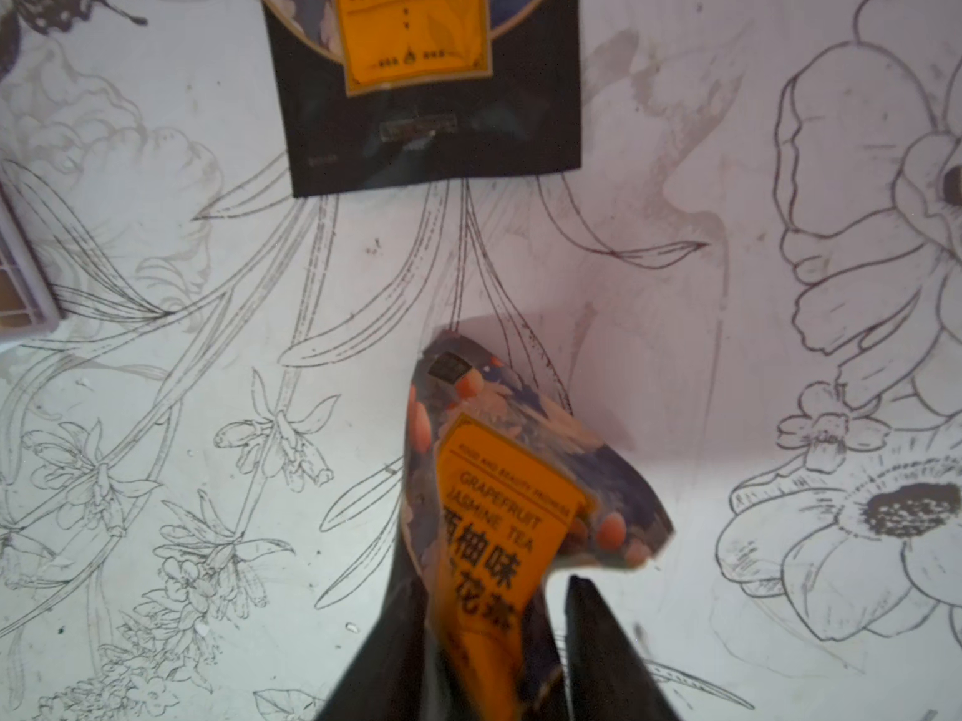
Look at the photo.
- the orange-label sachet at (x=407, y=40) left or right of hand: left
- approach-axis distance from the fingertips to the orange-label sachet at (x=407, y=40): 0.06 m
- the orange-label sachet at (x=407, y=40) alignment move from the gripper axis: 0.02 m left / 0.11 m up
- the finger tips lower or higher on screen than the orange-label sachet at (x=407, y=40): lower
